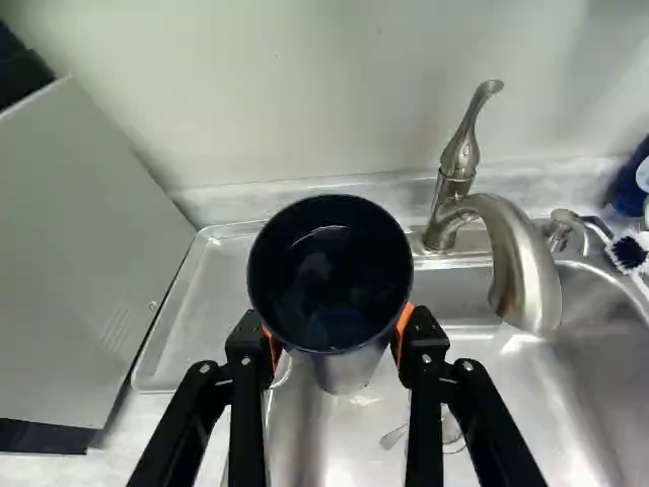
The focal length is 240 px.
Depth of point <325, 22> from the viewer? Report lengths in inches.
11.7 in
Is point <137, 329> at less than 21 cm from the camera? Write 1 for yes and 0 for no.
0
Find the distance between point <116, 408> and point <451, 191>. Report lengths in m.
0.568 m
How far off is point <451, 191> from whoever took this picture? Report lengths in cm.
33.7 cm
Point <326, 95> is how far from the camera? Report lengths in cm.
36.3 cm
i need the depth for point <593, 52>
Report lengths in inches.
12.0 in
